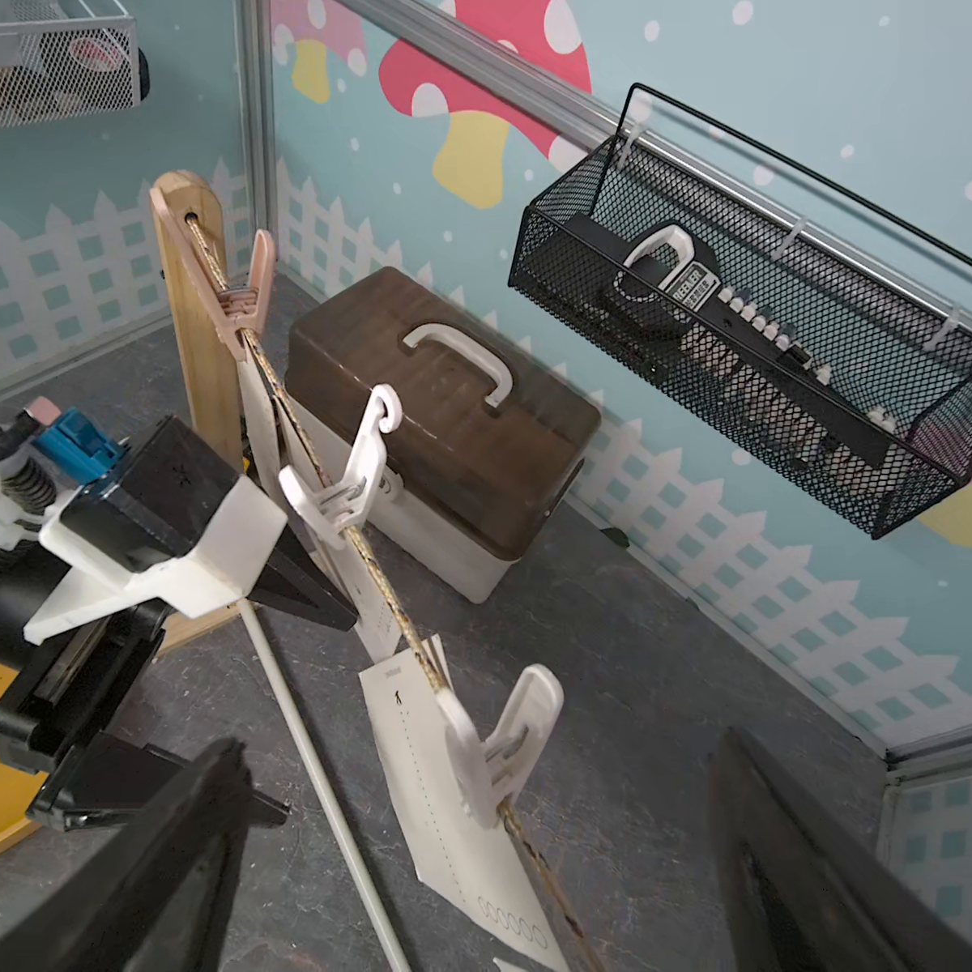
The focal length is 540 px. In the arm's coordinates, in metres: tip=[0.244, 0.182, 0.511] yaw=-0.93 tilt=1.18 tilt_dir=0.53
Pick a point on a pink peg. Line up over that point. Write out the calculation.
Pink peg: at (248, 295)
Going straight down, the gripper lands at: (323, 929)
Offset right in the image ≈ -0.087 m
Offset up in the image ≈ 0.179 m
Image right, in the arm's axes = (cos(yaw), sin(yaw)) = (cos(-0.93), sin(-0.93)) = (0.598, -0.802)
Image up, in the arm's axes = (-sin(yaw), cos(yaw)) = (0.802, 0.598)
Move = offset right × image right + offset up × image up = -0.087 × (0.598, -0.802) + 0.179 × (0.802, 0.598) = (0.092, 0.177) m
Goal = tip + move = (0.244, 0.182) + (0.092, 0.177) = (0.336, 0.359) m
Distance to move = √(0.092² + 0.177²) = 0.199 m
Lined up already (within 0.02 m)? 0.199 ≥ 0.02, so no
